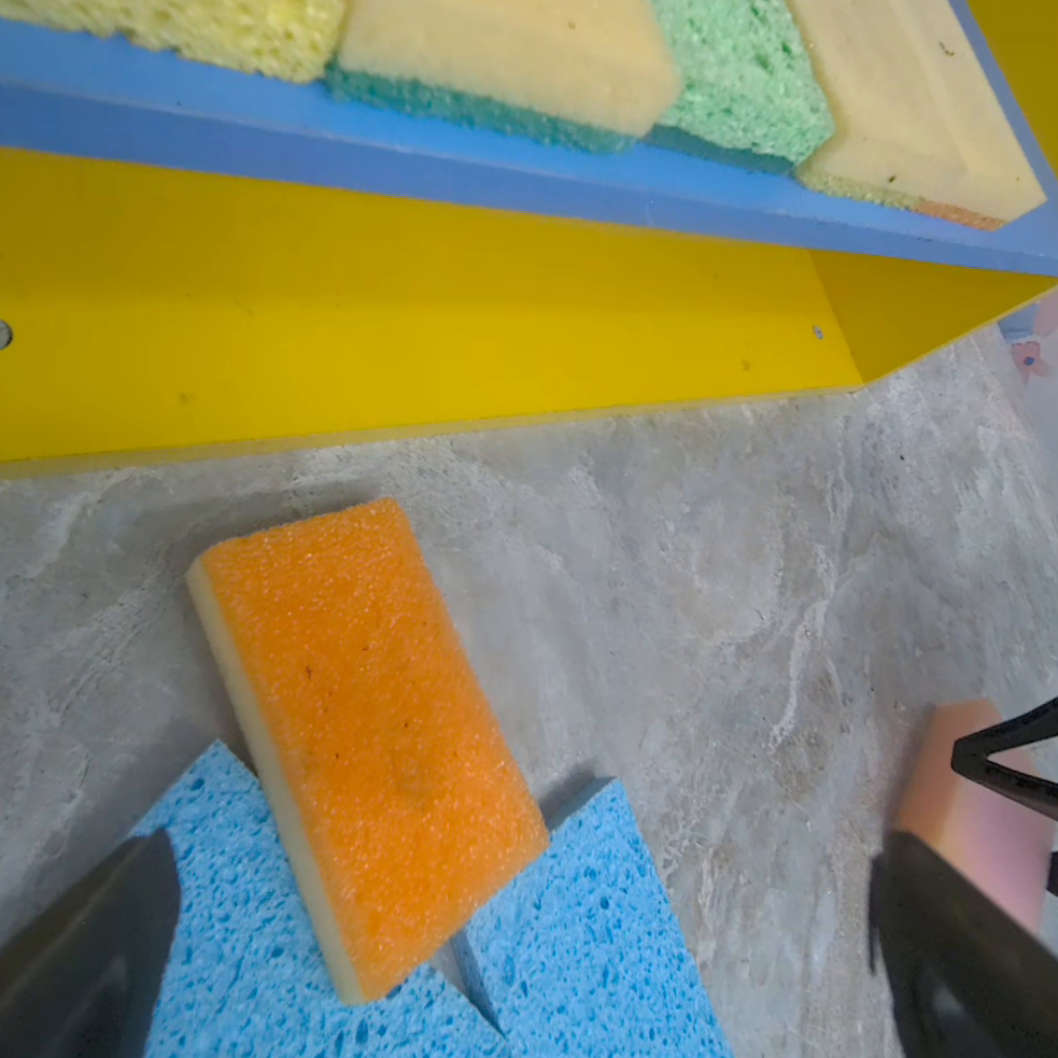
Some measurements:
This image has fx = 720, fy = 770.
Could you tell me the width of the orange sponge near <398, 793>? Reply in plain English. Approximately 6.9 cm.
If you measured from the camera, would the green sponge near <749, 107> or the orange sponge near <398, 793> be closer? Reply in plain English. I'd say the green sponge.
